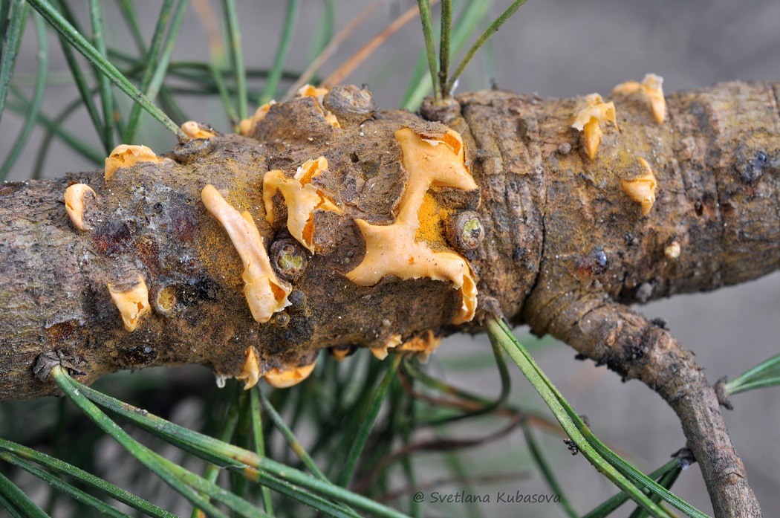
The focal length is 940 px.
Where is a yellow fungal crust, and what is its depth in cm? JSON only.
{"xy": [404, 230], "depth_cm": 9.0}
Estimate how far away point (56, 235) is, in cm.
9.0
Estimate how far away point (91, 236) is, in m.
0.09
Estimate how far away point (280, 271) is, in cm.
9.2
